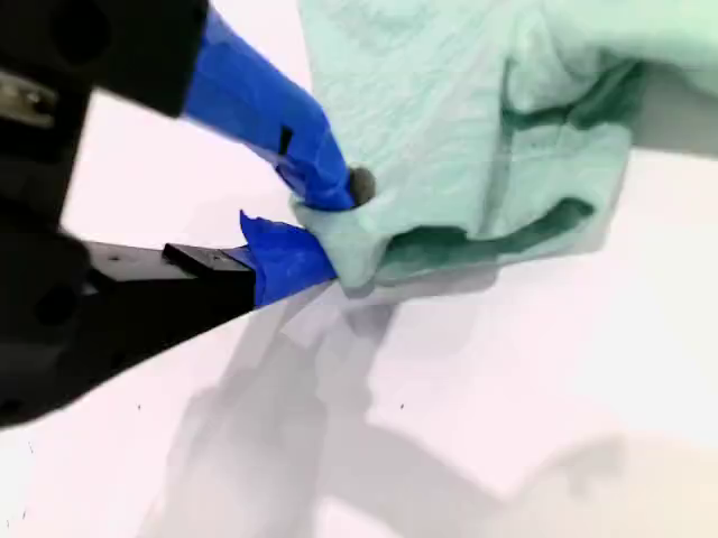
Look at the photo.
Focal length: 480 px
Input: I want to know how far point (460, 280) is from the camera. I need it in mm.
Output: Point (460, 280) sits about 119mm away.
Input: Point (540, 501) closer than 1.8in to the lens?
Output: no
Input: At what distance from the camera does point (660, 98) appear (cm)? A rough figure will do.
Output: It's roughly 10cm from the lens.
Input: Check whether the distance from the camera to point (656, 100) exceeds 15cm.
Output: no
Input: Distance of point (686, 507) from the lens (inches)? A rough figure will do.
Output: Somewhere near 3in.
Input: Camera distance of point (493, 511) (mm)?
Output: That's 93mm.
